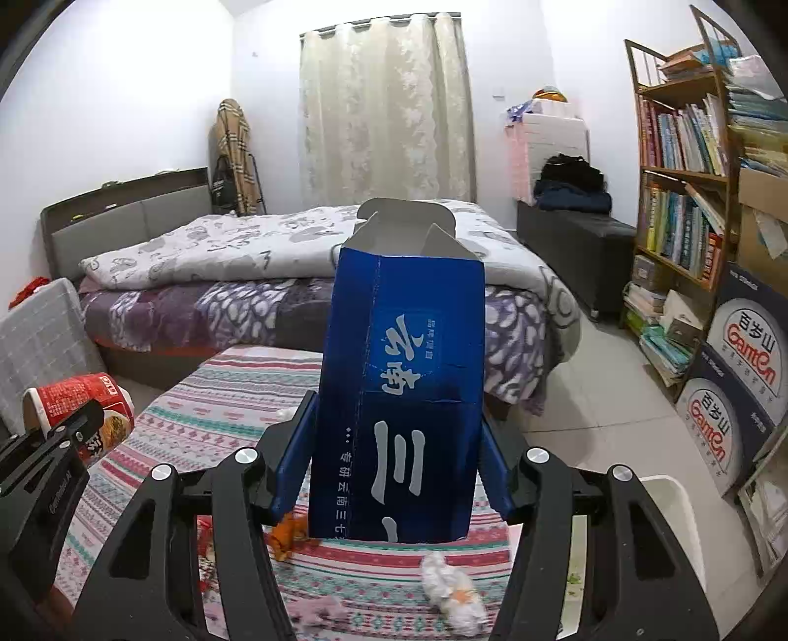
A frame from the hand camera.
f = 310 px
Operator: Would the blue carton at [395, 461] make it through a 70mm-wide passage?
Robot: yes
Operator: Estimate how far from the lens the blue carton at [395, 461] is. Answer in a sentence.
Robot: Along the camera's viewing axis, the blue carton at [395, 461] is 90mm out.
